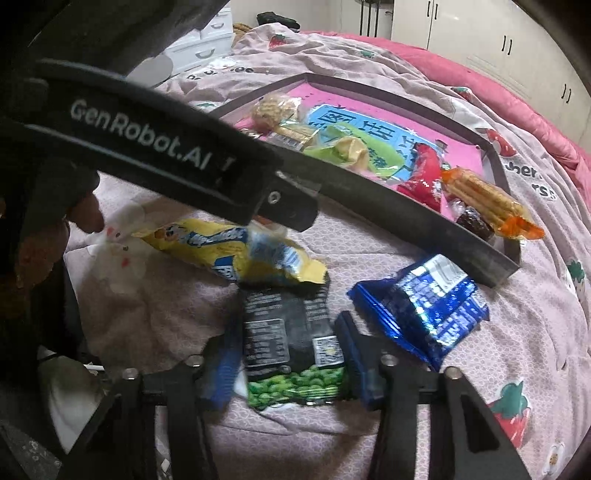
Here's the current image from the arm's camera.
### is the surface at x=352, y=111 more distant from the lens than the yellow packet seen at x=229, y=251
Yep

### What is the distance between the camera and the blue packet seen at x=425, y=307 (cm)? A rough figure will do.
10 cm

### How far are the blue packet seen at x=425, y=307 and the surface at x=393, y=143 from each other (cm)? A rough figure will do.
19 cm

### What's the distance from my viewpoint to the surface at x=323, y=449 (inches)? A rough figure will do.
3 in

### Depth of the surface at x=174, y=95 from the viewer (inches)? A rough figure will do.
12 in

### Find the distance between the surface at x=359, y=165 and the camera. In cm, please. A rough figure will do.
15 cm

